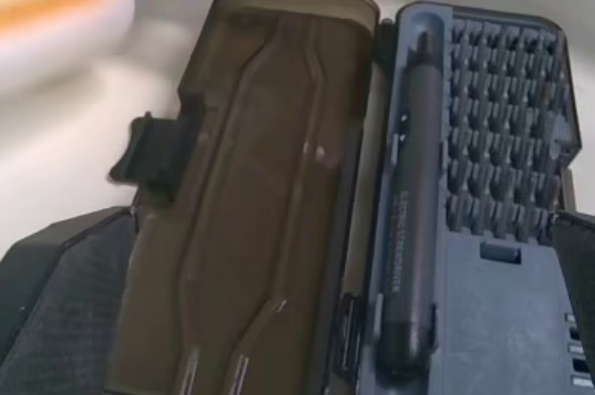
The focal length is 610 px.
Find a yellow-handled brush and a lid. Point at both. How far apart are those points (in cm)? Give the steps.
Yellow-handled brush: pixel (6, 20), depth ≈ 22.9 cm
Lid: pixel (246, 178), depth ≈ 23.7 cm
Gap in the image plane ≈ 10.9 cm
Depth gap = 23.7 - 22.9 = 0.8 cm
Total distance = √(gap in the image plane² + depth gap²) = √(10.9² + 0.8²) = 10.9 cm
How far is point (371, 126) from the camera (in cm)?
25.5
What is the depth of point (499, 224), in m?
0.224
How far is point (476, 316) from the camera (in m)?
0.203
